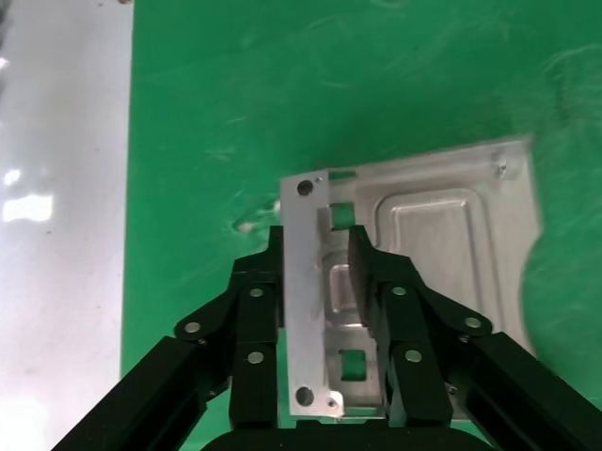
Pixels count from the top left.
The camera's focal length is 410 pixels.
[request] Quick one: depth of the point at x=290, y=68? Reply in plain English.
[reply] Maybe 239 mm.
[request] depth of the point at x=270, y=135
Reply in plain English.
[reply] I'd say 234 mm.
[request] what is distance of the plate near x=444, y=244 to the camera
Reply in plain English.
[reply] Estimated at 194 mm.
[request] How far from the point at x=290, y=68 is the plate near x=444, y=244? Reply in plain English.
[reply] roughly 133 mm
